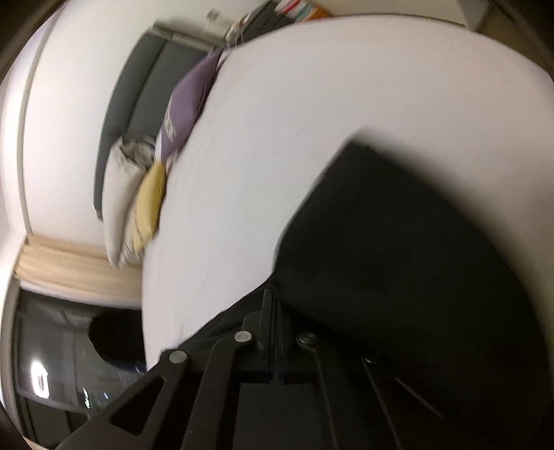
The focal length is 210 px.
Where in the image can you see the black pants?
(398, 260)

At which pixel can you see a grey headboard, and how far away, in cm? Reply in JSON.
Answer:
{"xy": [139, 104], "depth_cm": 115.0}

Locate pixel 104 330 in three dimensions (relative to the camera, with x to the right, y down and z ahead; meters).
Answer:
(-1.637, 0.863, 1.384)

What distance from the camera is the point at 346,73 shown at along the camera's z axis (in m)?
0.120

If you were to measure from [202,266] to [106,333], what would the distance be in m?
2.056

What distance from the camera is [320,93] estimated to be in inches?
5.53

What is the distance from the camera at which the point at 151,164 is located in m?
1.215

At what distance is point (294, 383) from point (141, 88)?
73.94 inches

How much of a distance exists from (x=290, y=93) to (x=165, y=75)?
1.639 meters

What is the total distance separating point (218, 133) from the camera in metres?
0.354

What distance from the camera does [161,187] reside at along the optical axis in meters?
0.828

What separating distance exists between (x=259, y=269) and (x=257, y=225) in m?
0.038

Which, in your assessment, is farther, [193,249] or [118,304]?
[118,304]

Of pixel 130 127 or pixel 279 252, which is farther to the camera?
pixel 130 127

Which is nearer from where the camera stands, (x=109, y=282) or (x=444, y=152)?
(x=444, y=152)

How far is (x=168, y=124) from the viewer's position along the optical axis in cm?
62.7

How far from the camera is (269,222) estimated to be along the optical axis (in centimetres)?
16.8

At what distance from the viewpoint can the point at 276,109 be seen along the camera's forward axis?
195 millimetres

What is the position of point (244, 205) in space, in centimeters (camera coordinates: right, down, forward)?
(-3.2, -3.3, 20.9)

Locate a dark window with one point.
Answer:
(69,363)
